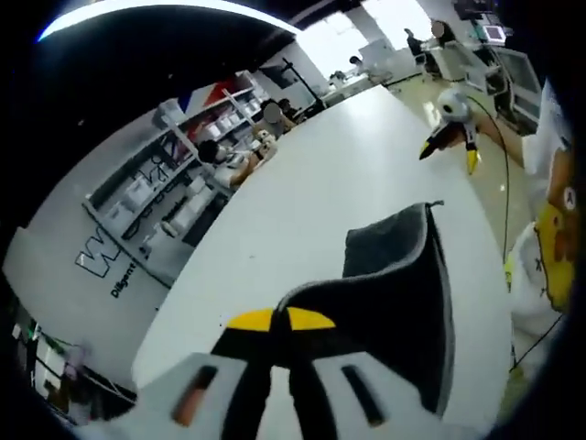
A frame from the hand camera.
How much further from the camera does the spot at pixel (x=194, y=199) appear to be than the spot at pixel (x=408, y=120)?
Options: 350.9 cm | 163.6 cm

163.6 cm

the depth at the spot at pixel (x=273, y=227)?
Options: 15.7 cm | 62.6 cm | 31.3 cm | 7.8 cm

62.6 cm

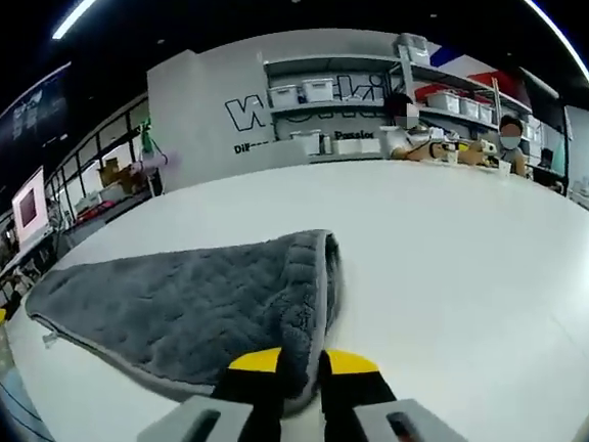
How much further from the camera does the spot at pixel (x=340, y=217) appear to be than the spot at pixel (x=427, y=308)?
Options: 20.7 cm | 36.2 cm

20.7 cm

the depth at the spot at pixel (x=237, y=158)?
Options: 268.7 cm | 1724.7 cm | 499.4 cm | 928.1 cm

268.7 cm

